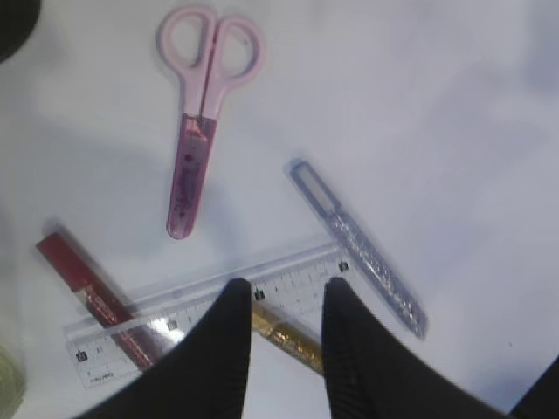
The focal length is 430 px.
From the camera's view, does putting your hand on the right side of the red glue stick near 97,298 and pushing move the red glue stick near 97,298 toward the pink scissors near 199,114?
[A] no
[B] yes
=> [A] no
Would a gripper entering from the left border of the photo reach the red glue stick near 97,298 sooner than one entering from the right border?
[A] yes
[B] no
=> [A] yes
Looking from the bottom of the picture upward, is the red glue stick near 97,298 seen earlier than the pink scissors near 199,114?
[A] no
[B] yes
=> [B] yes
